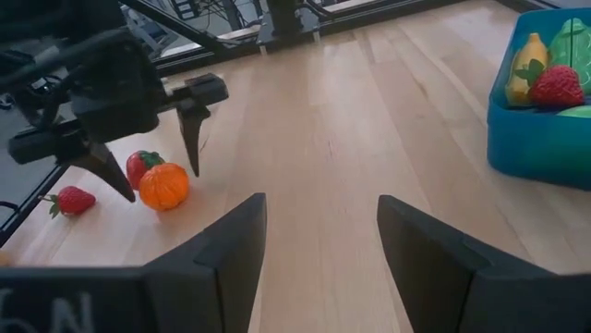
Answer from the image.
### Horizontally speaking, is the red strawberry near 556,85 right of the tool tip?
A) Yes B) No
A

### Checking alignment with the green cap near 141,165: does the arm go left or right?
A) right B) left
B

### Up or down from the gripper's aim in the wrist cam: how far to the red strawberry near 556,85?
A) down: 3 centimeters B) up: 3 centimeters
B

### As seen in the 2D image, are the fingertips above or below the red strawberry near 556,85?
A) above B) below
B

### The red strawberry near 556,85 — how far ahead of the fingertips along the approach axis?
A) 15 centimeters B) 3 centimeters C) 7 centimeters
A

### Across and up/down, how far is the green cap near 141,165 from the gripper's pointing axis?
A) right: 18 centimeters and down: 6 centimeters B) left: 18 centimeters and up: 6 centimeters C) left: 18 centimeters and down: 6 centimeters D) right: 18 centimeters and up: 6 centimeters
C

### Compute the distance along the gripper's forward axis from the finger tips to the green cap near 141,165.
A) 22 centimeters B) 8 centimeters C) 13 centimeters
A

